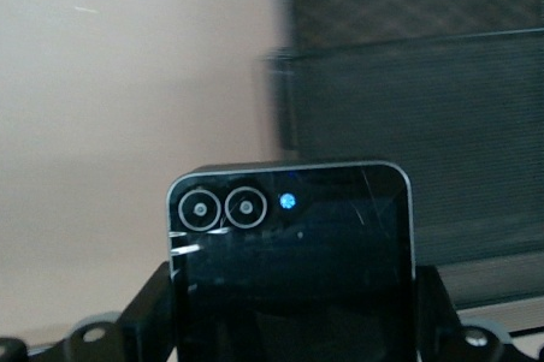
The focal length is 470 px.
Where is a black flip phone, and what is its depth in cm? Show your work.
Position in the image: (291, 256)
Edges: (173, 286), (412, 280)
Apparent size = √((412 - 173)² + (286 - 280)²) = 239 px
Physical size ≈ 7.3 cm
Distance = focal length × physical size / apparent size = 470 × 7.3 / 239 = 14.4 cm
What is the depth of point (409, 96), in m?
0.42
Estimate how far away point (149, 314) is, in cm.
12.1
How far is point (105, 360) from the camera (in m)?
0.10
